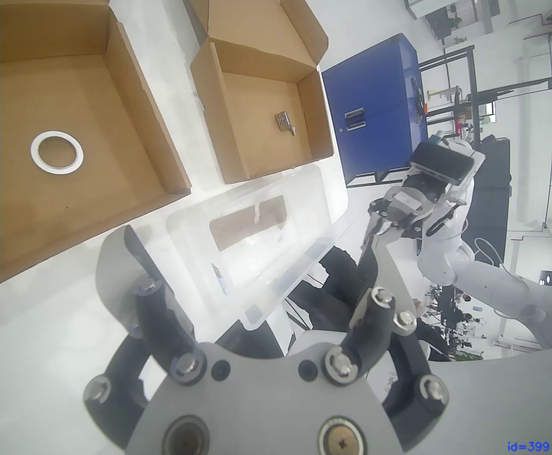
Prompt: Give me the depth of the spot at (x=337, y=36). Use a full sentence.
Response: From the lens, the spot at (x=337, y=36) is about 2142 millimetres away.

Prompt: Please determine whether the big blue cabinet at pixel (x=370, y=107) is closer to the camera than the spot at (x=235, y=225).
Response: no

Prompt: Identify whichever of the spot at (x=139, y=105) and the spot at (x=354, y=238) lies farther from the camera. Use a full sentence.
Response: Of the spot at (x=139, y=105) and the spot at (x=354, y=238), the more remote from the camera is the spot at (x=354, y=238).

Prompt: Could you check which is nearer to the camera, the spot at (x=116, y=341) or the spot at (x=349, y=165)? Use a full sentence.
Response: The nearer to the camera, of the spot at (x=116, y=341) and the spot at (x=349, y=165), is the spot at (x=116, y=341).

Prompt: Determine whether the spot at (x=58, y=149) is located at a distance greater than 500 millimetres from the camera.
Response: no

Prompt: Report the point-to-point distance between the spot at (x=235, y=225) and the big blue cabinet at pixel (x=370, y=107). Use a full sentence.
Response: In the real scene, the spot at (x=235, y=225) and the big blue cabinet at pixel (x=370, y=107) are separated by 1134 millimetres, point to point.

